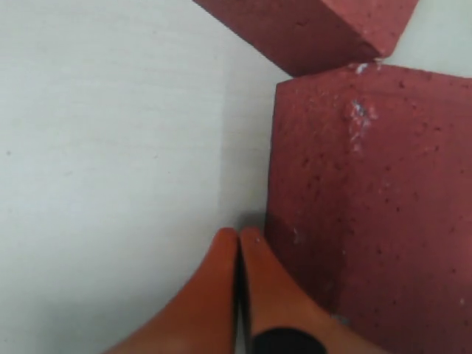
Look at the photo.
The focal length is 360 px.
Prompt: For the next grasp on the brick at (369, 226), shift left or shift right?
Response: Right

